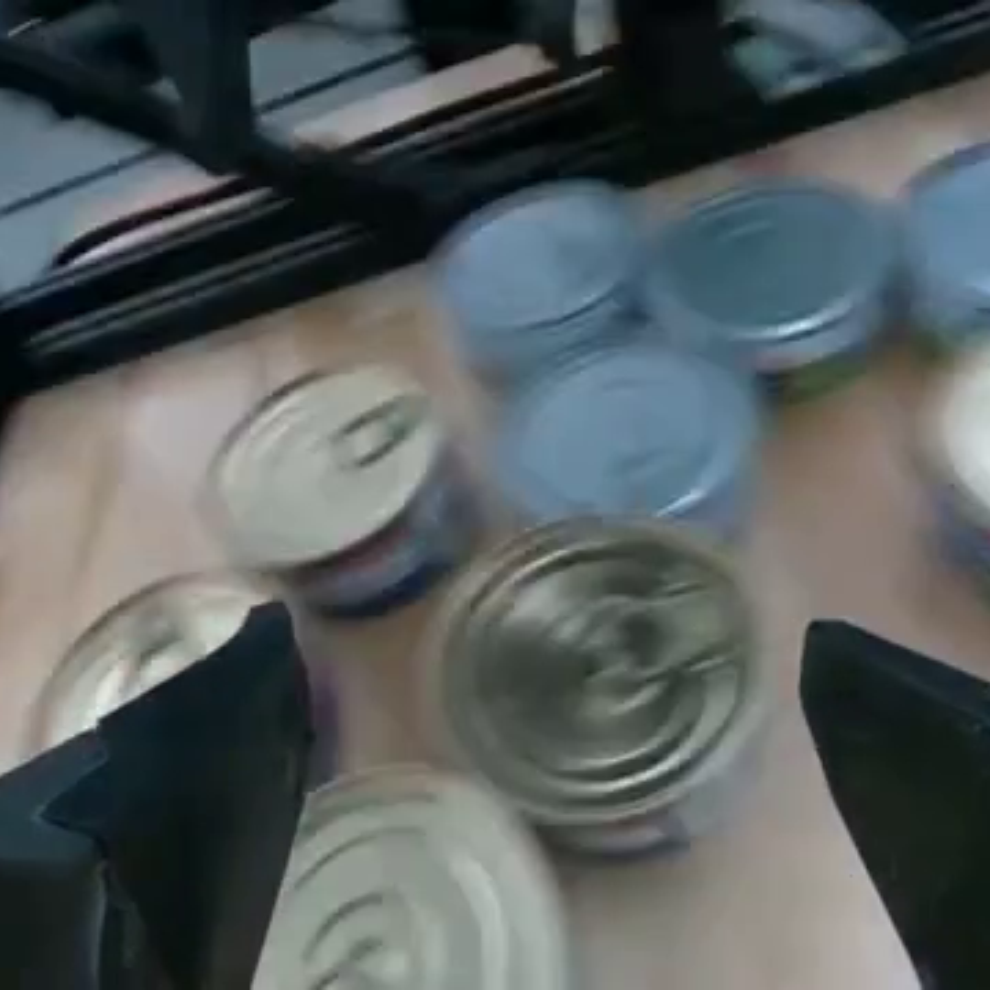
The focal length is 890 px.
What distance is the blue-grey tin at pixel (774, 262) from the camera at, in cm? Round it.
31 centimeters
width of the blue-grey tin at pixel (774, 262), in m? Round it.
0.08 meters
